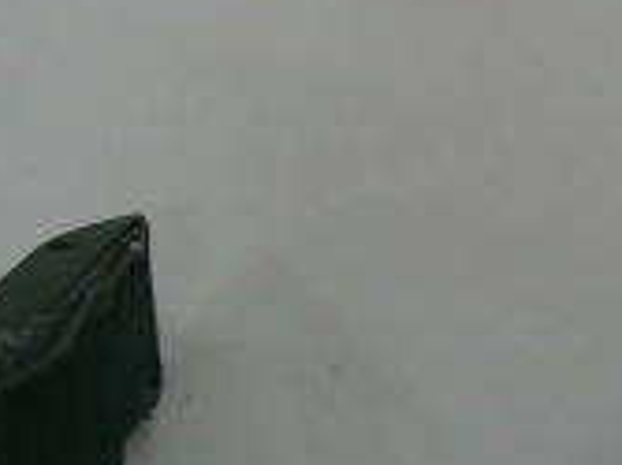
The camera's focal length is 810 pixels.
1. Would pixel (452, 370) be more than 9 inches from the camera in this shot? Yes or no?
No.
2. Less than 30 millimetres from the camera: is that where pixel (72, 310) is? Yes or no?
No.
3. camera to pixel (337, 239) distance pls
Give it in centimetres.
I'd estimate 11 centimetres.
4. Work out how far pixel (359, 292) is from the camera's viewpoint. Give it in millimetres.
111 millimetres.
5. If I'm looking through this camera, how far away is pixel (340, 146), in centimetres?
Roughly 12 centimetres from the viewpoint.
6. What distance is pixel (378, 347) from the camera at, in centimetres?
About 11 centimetres.
